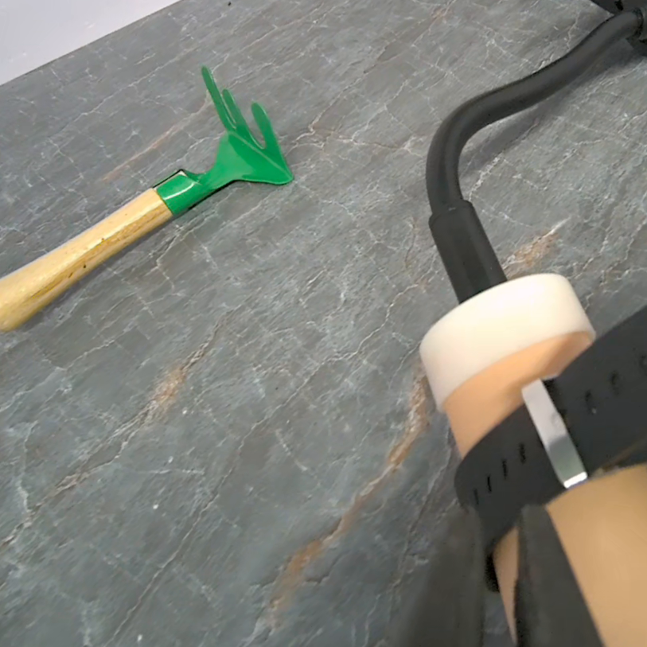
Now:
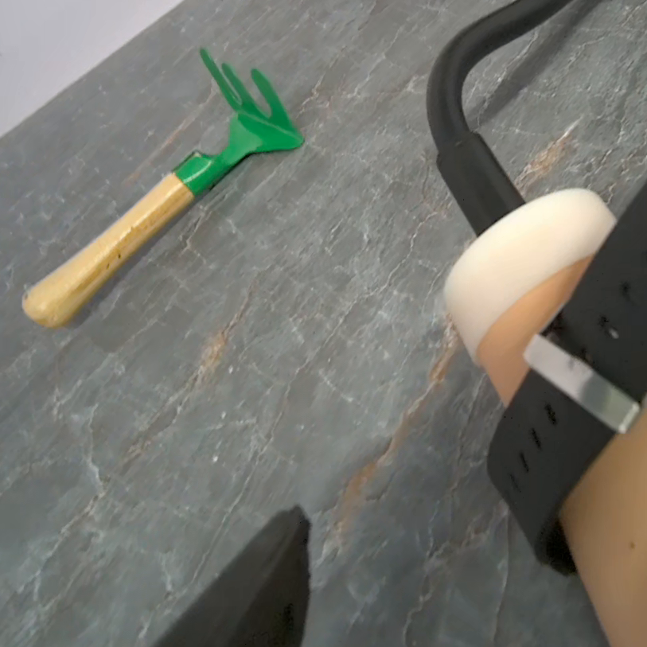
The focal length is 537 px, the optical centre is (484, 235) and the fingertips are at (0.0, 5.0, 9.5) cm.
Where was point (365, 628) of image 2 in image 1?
out of view
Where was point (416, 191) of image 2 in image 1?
[399, 258]
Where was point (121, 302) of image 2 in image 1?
[77, 312]
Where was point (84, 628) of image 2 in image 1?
out of view
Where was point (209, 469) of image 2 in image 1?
[147, 517]
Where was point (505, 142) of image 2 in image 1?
[493, 226]
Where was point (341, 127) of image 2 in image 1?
[333, 173]
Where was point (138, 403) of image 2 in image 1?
[81, 430]
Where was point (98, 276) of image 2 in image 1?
[58, 284]
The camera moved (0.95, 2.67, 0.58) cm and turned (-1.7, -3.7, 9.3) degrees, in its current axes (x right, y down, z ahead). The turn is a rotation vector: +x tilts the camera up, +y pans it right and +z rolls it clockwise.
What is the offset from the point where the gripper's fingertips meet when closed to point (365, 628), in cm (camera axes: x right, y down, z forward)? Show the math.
In image 1: out of view, so can't triangulate
Estimated depth ≈ 15.7 cm
Right of the camera ≈ -3.5 cm
Down from the camera ≈ 10.8 cm
From the fingertips = (right, down, depth) − fingertips = (-3.5, 10.8, 15.7) − (0.0, 5.0, 9.5) = (-3.5, 5.8, 6.2) cm
Between the fingers? no
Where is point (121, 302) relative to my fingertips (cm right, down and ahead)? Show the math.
In image 1: (77, 312)
Lens distortion: small
With the camera's turn undone = (77, 312) rotated by (1.7, 3.7, -9.3) degrees = (146, 352)
Parallax in y = 352 − 302 = 50 px
Pixels from centre = 352 − 235 = 117 px
Depth = (focal length × move down − pixels from centre × move ahead) / parallax = (537 × 2.67 − 117 × 0.58) / 50 = (1433.79 − 67.86) / 50 = 1365.93 / 50 = 27.3 cm
Right of the camera ≈ -18.6 cm
Down from the camera ≈ 3.2 cm
From the fingertips = (right, down, depth) − fingertips = (-18.6, 3.2, 27.3) − (0.0, 5.0, 9.5) = (-18.6, -1.8, 17.8) cm
Between the fingers? no
